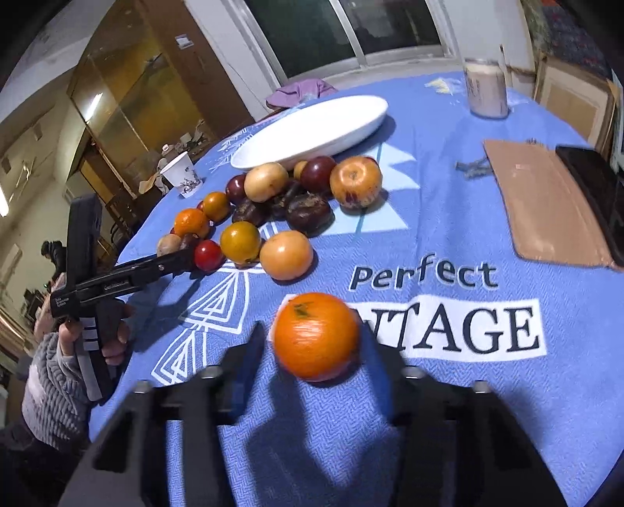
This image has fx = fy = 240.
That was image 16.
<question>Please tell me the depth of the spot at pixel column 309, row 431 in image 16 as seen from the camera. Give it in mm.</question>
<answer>103</answer>
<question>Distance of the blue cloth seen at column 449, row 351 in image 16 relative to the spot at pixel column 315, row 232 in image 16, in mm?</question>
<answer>141</answer>
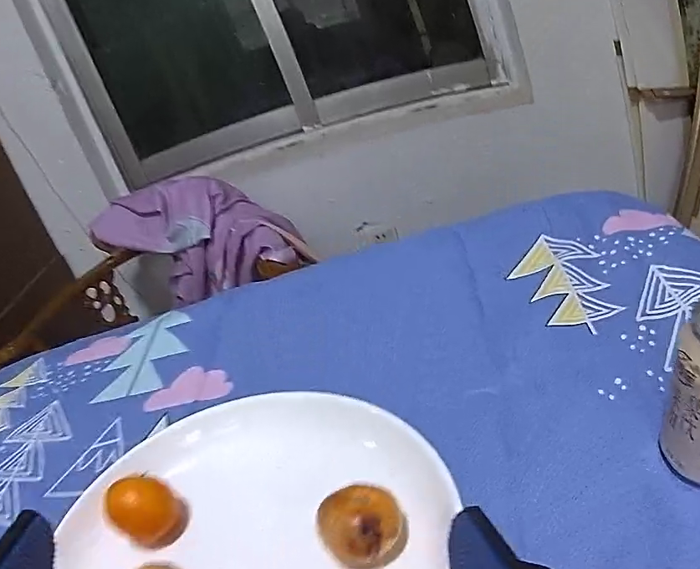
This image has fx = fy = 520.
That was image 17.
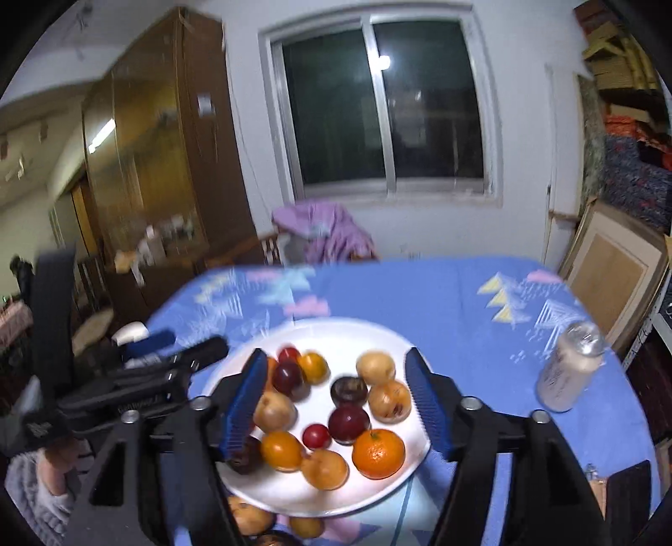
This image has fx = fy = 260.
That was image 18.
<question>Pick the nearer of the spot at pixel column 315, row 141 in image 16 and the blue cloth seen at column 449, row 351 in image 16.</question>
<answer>blue cloth seen at column 449, row 351 in image 16</answer>
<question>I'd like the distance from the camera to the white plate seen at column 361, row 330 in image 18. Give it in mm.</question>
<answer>330</answer>
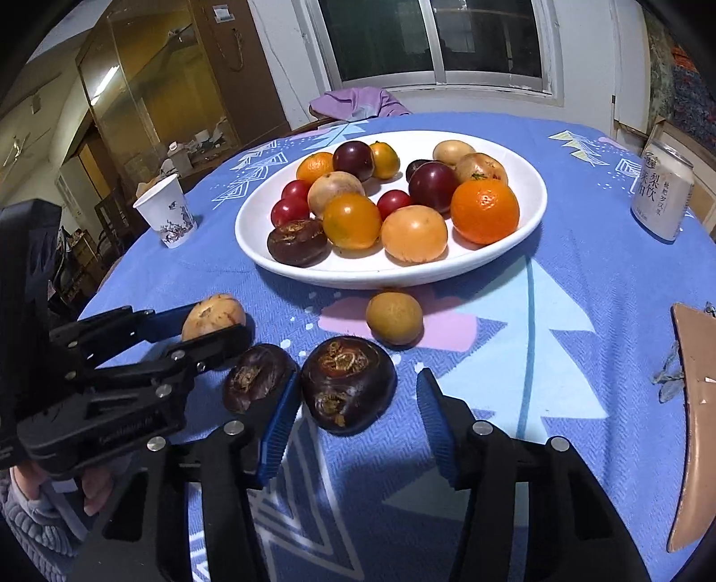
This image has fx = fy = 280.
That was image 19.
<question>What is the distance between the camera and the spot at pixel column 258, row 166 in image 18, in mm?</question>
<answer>1275</answer>
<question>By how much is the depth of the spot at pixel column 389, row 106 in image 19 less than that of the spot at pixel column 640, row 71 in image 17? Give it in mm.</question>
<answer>325</answer>
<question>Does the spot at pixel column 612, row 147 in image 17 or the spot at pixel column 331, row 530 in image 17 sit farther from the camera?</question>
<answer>spot at pixel column 612, row 147 in image 17</answer>
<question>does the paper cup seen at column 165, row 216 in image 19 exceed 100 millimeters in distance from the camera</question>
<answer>yep</answer>
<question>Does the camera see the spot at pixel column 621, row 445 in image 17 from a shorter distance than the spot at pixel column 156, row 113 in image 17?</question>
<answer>yep</answer>
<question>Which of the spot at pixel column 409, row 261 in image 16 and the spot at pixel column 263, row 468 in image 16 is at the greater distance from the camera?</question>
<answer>spot at pixel column 409, row 261 in image 16</answer>
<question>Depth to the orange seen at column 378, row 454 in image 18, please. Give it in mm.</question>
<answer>172</answer>
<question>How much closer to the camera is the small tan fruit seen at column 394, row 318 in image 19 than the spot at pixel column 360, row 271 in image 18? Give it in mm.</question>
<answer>397</answer>
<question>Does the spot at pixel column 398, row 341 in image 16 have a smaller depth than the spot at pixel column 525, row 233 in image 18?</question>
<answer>yep</answer>
